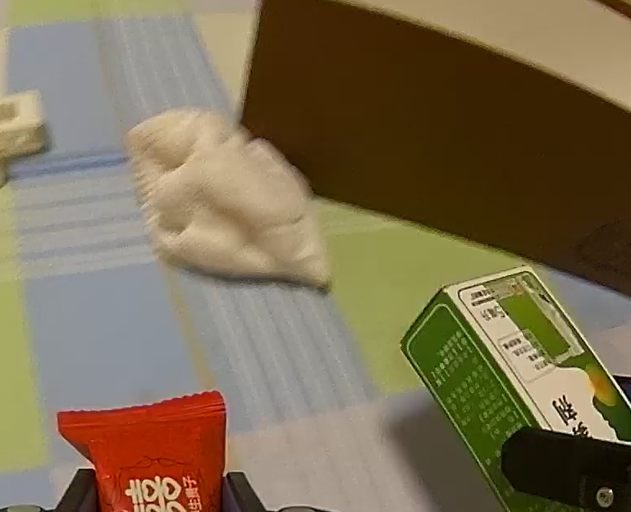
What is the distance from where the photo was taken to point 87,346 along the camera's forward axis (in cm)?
24.5

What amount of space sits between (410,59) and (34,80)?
242 millimetres

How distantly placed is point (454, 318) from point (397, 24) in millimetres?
147

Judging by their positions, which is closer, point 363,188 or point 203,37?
point 363,188

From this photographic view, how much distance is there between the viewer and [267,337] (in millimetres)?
274

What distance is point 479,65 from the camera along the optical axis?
274mm

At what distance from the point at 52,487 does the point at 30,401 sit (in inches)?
1.53

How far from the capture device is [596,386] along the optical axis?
18.7 cm

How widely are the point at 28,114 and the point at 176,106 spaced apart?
0.331 ft

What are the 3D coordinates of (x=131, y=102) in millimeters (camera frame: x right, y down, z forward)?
(-111, -99, 366)

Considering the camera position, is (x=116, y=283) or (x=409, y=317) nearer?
(x=116, y=283)

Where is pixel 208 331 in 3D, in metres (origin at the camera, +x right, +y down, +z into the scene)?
(-0.048, 0.033, 0.268)

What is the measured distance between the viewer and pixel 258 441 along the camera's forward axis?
0.238m

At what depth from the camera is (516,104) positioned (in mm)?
287

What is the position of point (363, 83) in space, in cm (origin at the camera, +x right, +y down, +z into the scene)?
(2.6, -8.4, 29.0)

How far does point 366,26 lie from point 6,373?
22.1 centimetres

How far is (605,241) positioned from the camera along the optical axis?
34.1 cm

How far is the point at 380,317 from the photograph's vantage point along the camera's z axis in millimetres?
300

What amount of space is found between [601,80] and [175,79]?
38.6cm

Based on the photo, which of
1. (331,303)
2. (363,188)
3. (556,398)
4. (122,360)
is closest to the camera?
(556,398)

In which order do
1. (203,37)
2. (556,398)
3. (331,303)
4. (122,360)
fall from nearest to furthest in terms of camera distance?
1. (556,398)
2. (122,360)
3. (331,303)
4. (203,37)

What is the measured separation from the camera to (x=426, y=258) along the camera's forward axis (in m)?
0.338
